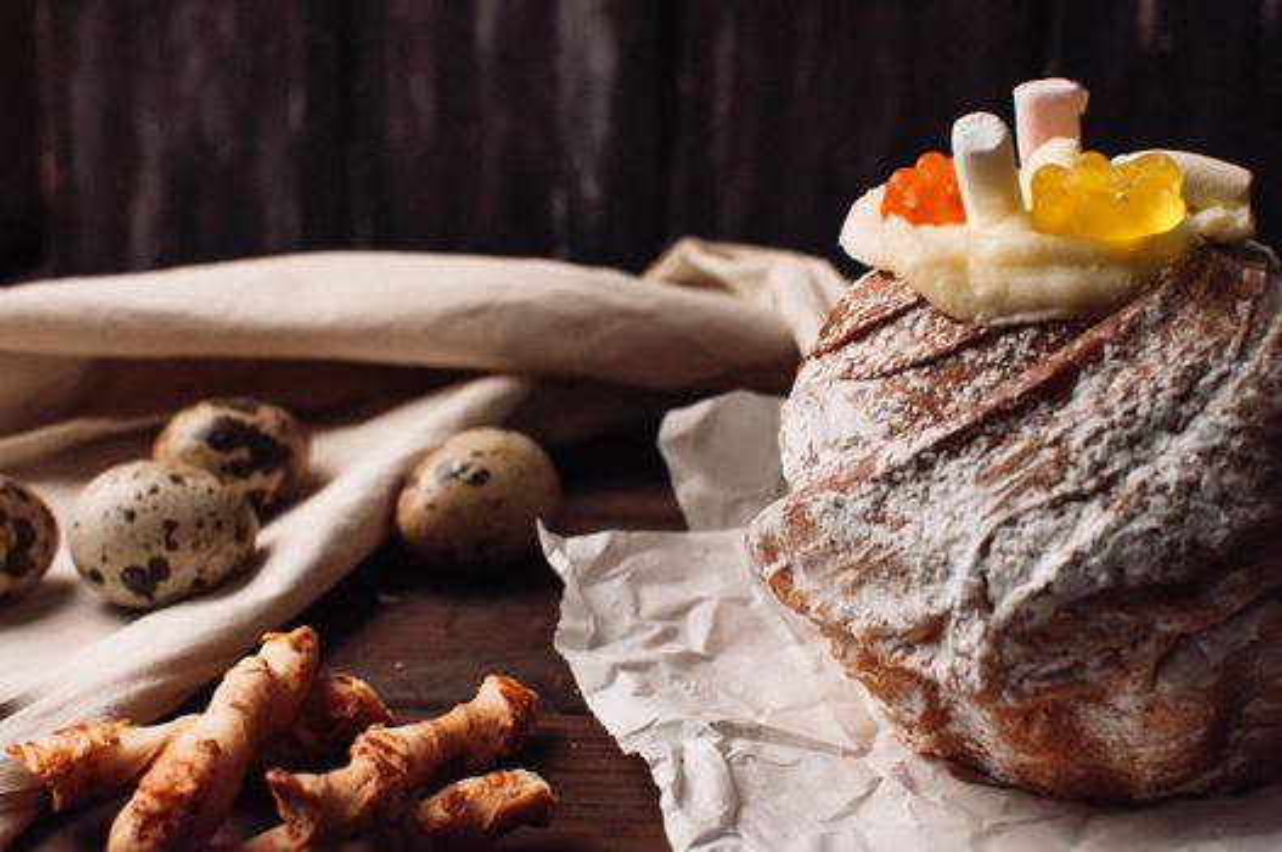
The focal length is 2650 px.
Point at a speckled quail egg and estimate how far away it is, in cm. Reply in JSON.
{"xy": [159, 534], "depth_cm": 50.7}
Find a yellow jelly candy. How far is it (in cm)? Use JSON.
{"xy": [1108, 198], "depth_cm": 42.8}
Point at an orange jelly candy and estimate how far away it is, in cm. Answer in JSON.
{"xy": [925, 193], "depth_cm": 45.1}
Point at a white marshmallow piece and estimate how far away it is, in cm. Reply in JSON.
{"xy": [986, 169], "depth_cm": 43.2}
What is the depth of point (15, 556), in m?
0.508
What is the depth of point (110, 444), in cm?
60.6
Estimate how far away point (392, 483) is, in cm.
56.2
